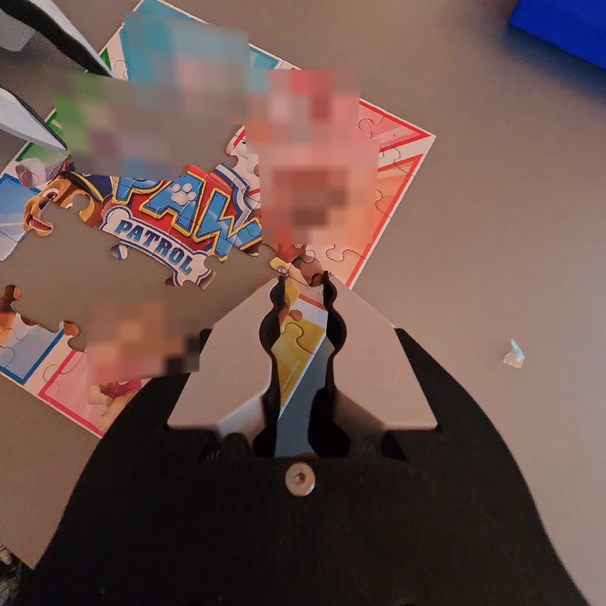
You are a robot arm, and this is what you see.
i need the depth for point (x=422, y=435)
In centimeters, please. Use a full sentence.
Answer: The z-distance from the camera to point (x=422, y=435) is 6.1 centimeters.
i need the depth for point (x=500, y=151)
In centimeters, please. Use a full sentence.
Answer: The z-distance from the camera to point (x=500, y=151) is 16.8 centimeters.
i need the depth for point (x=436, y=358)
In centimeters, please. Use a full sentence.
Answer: The z-distance from the camera to point (x=436, y=358) is 14.9 centimeters.
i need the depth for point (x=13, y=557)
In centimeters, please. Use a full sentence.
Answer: The z-distance from the camera to point (x=13, y=557) is 14.1 centimeters.
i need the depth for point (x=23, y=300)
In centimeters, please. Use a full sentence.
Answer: The z-distance from the camera to point (x=23, y=300) is 15.5 centimeters.
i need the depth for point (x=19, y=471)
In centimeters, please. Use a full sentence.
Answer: The z-distance from the camera to point (x=19, y=471) is 14.1 centimeters.
